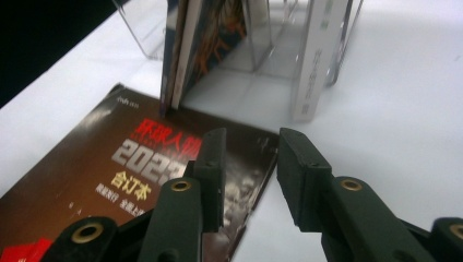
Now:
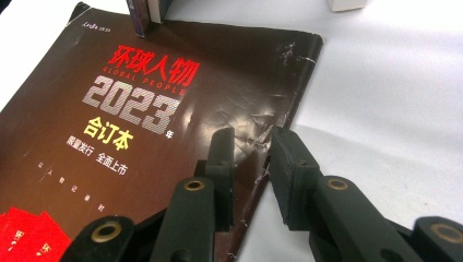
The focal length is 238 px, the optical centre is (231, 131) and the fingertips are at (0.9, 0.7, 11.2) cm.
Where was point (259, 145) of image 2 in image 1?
[241, 205]
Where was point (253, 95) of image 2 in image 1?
[240, 170]
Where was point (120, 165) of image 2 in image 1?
[139, 211]
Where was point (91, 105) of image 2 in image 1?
[119, 162]
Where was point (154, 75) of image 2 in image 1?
[170, 146]
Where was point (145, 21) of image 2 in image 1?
[167, 105]
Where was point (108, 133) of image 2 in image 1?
[131, 185]
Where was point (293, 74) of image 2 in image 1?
[266, 160]
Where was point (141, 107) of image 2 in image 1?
[159, 168]
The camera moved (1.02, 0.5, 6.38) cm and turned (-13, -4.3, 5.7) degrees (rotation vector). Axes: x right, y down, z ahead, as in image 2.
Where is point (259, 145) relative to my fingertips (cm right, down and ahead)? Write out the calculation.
In image 1: (241, 205)
Lens distortion: small
Without the rotation = (241, 205) rotated by (13, 4.3, -5.7) degrees = (263, 147)
Shift in x = 263 - 259 = 4 px, too small to triangulate
Depth by eye: about 11.1 cm
Right of the camera = (x - centre x) * depth / focal length = (259 - 231) * 11.1 / 238 = 1.3 cm
Down from the camera = (y - centre y) * depth / focal length = (145 - 131) * 11.1 / 238 = 0.7 cm
Offset = (right, down, depth) - fingertips = (1.3, 0.7, 11.1) - (0.9, 0.7, 11.2) = (0.4, 0.0, -0.1) cm
If I closed now, would that point be between the fingertips? yes
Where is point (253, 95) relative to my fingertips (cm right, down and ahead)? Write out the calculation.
In image 1: (240, 170)
Lens distortion: small
Without the rotation = (240, 170) rotated by (13, 4.3, -5.7) degrees = (259, 114)
Shift in y = 114 - 95 = 19 px
Pixels from centre = 114 - 131 = -17 px
Depth = (focal length * move down - pixels from centre * move ahead) / shift = (238 * 0.5 - (-17) * 6.38) / 19 = (119 - (-108.46)) / 19 = 227.46 / 19 = 12.0 cm
Right of the camera = (x - centre x) * depth / focal length = (253 - 231) * 12.0 / 238 = 1.1 cm
Down from the camera = (y - centre y) * depth / focal length = (95 - 131) * 12.0 / 238 = -1.8 cm
Offset = (right, down, depth) - fingertips = (1.1, -1.8, 12.0) - (0.9, 0.7, 11.2) = (0.2, -2.5, 0.8) cm
If I closed now, would that point be between the fingertips? no
